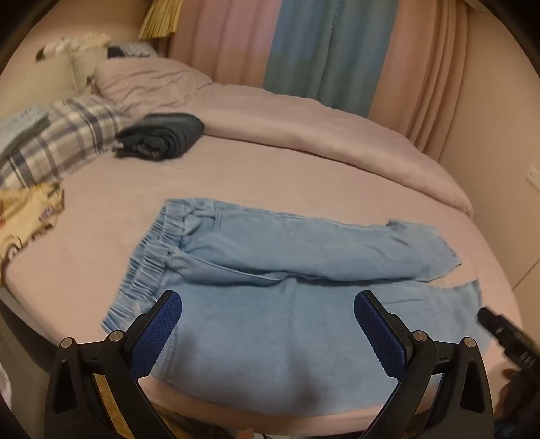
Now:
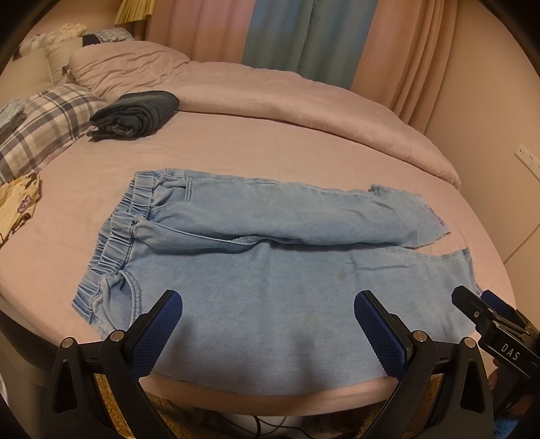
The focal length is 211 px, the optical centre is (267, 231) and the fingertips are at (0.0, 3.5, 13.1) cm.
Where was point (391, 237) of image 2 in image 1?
[407, 272]
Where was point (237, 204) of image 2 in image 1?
[266, 238]
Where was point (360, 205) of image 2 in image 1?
[379, 240]
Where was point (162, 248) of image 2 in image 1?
[195, 279]
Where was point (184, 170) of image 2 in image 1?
[213, 200]
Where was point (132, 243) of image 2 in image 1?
[165, 272]
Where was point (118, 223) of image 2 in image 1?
[153, 252]
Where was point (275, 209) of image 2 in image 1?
[301, 244]
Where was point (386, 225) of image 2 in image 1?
[403, 261]
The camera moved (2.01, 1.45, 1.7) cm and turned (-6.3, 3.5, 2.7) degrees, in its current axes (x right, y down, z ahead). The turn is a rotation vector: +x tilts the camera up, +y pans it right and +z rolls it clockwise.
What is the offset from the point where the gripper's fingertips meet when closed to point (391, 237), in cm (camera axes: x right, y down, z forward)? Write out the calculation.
Match in image 1: (407, 272)
Lens distortion: too large to triangulate
Depth by eye ≈ 27.5 cm
Right of the camera ≈ 18.6 cm
Down from the camera ≈ 0.8 cm
From the fingertips = (right, down, depth) - fingertips = (18.6, 0.8, 27.5) - (0.0, 3.5, 13.1) = (18.6, -2.7, 14.4) cm
If I closed now, would that point be between the fingertips? no
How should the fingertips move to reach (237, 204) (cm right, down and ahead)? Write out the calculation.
Match in image 1: (266, 238)
Lens distortion: small
With the camera's turn undone = (266, 238) rotated by (6.3, -3.5, -2.7) degrees = (253, 215)
Disparity in x = 253 - 237 = 16 px
Pixels from centre = 253 - 267 = -14 px
Depth = (focal length × move right - pixels from centre × move ahead) / disparity = (211 × 2.01 - (-14) × 1.7) / 16 = (424.11 - (-23.8)) / 16 = 447.91 / 16 = 28.0 cm
Right of the camera = (x - centre x) × depth / focal length = (237 - 267) × 28.0 / 211 = -4.0 cm
Down from the camera = (y - centre y) × depth / focal length = (204 - 231) × 28.0 / 211 = -3.6 cm
From the fingertips = (right, down, depth) - fingertips = (-4.0, -3.6, 28.0) - (0.0, 3.5, 13.1) = (-4.0, -7.1, 14.9) cm
If I closed now, would that point be between the fingertips? no
